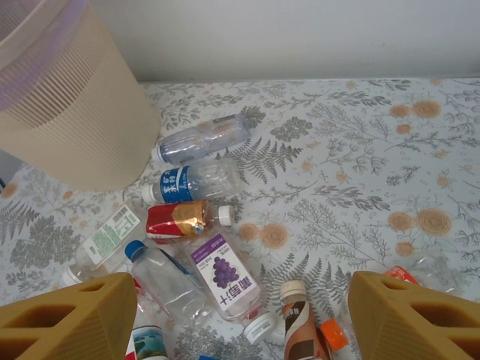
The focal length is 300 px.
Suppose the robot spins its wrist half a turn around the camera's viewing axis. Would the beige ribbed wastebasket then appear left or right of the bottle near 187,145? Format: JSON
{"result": "right"}
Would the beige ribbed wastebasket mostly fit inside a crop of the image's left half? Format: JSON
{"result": "yes"}
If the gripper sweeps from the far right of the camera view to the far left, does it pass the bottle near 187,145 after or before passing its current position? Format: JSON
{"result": "after"}
